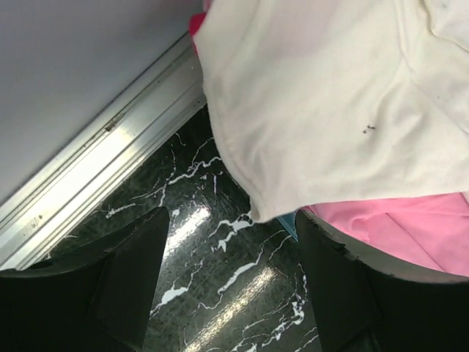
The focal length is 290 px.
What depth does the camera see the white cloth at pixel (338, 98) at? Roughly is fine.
~188 millimetres
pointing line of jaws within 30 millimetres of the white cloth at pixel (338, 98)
No
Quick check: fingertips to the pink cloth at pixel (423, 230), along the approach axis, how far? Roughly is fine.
~34 millimetres
